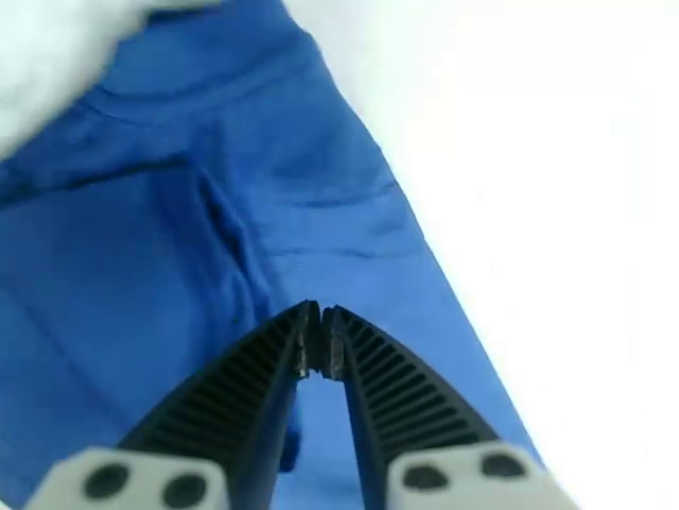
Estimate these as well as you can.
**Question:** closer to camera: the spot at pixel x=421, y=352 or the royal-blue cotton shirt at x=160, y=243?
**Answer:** the royal-blue cotton shirt at x=160, y=243

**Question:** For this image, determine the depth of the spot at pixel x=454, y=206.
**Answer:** 19.0 cm

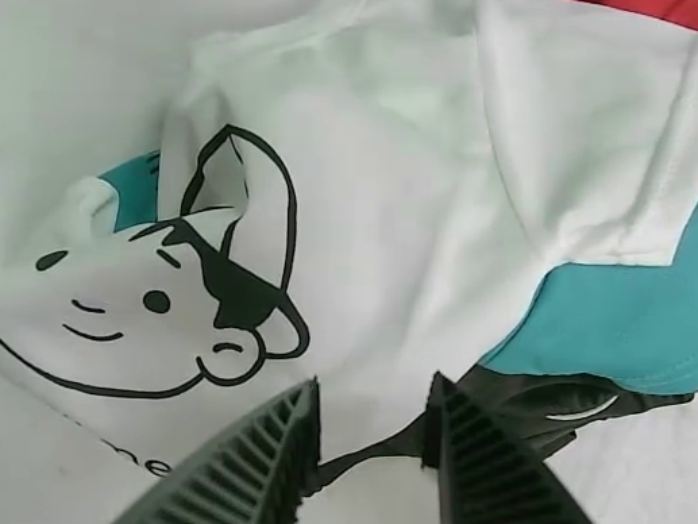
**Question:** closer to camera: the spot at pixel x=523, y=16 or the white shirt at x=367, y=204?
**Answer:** the white shirt at x=367, y=204

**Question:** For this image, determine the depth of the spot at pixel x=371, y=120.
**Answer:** 21.0 cm

